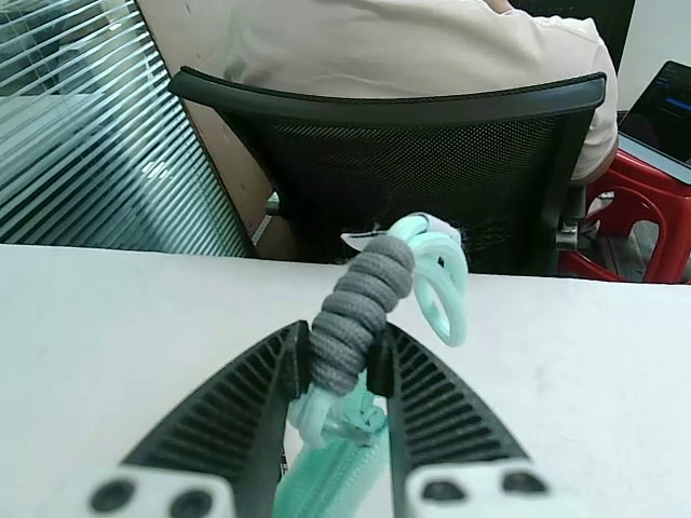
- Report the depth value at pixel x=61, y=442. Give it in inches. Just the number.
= 17.6
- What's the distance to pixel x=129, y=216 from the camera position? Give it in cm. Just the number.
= 112.3
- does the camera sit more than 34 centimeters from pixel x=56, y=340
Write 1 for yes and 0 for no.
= 1
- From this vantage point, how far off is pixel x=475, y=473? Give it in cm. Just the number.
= 7.9
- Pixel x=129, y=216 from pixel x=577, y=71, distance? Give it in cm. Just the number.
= 98.0
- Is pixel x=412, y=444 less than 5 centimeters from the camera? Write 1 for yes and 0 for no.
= 0
